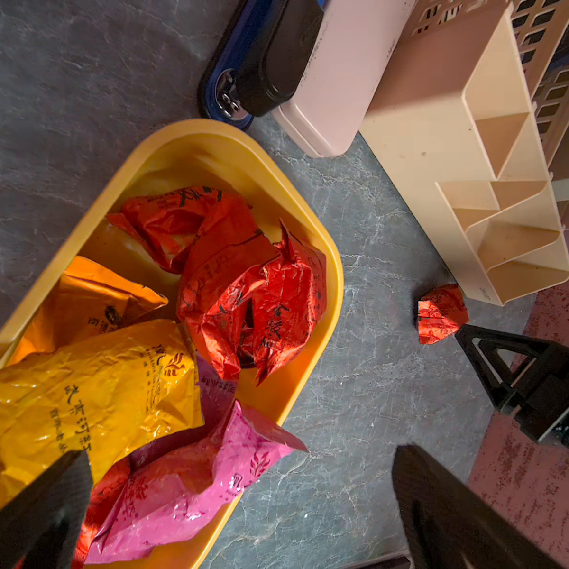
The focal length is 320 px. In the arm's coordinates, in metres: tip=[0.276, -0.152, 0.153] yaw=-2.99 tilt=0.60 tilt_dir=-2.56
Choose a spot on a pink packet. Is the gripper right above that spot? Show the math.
Pink packet: pixel (175, 494)
Going straight down, the gripper lands at: (161, 360)
Offset right in the picture ~ -0.001 m
Offset up in the picture ~ -0.062 m
Picture right, in the arm's axes = (cos(yaw), sin(yaw)) = (cos(-2.99), sin(-2.99)) = (-0.989, -0.151)
Picture up, in the arm's axes = (-sin(yaw), cos(yaw)) = (0.151, -0.989)
Move = offset right * picture right + offset up * picture up = -0.001 * (-0.989, -0.151) + (-0.062) * (0.151, -0.989) = (-0.008, 0.061) m
Goal = tip + move = (0.276, -0.152) + (-0.008, 0.061) = (0.268, -0.091) m
Distance to move = sqrt((-0.008)**2 + 0.061**2) = 0.062 m
Lined up (within 0.02 m)? 0.062 >= 0.02, so no
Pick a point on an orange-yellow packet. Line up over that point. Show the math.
Orange-yellow packet: pixel (102, 396)
Going straight down, the gripper lands at: (161, 360)
Offset right in the picture ~ -0.029 m
Offset up in the picture ~ -0.005 m
Picture right, in the arm's axes = (cos(yaw), sin(yaw)) = (cos(-2.99), sin(-2.99)) = (-0.989, -0.151)
Picture up, in the arm's axes = (-sin(yaw), cos(yaw)) = (0.151, -0.989)
Move = offset right * picture right + offset up * picture up = -0.029 * (-0.989, -0.151) + (-0.005) * (0.151, -0.989) = (0.028, 0.009) m
Goal = tip + move = (0.276, -0.152) + (0.028, 0.009) = (0.304, -0.143) m
Distance to move = sqrt(0.028**2 + 0.009**2) = 0.029 m
Lined up before moving (within 0.02 m)? 0.029 >= 0.02, so no
